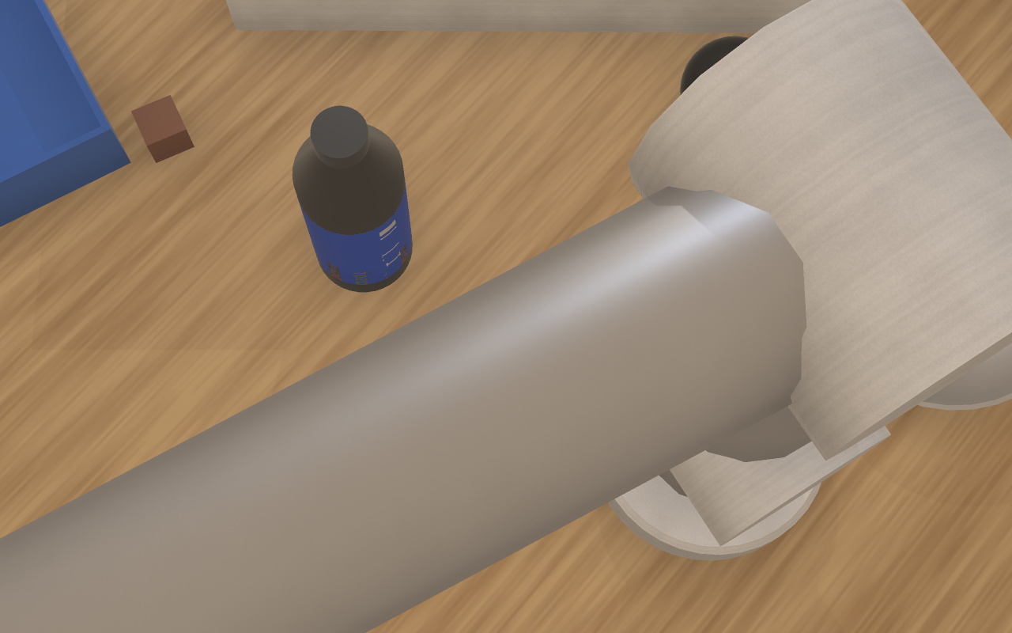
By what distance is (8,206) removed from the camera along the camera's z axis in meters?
0.848

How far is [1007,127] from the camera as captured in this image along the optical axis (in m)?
0.904

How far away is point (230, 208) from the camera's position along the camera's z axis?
0.873 meters

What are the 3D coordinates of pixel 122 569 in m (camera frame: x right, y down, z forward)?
(-0.112, 0.074, 0.395)

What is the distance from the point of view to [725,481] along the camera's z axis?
669 mm

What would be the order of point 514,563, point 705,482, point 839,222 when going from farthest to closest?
point 514,563, point 705,482, point 839,222

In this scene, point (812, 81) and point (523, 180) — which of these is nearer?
point (812, 81)

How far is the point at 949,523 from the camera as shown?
824 millimetres

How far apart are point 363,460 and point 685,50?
0.587m

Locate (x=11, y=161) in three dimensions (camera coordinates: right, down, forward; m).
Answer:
(-0.321, -0.100, 0.876)

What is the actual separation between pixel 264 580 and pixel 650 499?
42.4cm

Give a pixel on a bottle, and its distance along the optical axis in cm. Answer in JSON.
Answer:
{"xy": [353, 201], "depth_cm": 73.3}

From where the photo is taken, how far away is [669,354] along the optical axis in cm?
40.0

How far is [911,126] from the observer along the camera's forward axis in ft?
1.301

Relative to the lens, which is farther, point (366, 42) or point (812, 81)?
point (366, 42)

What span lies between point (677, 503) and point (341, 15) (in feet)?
1.272

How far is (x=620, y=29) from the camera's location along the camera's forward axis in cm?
91.5

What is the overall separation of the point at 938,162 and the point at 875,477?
0.472m
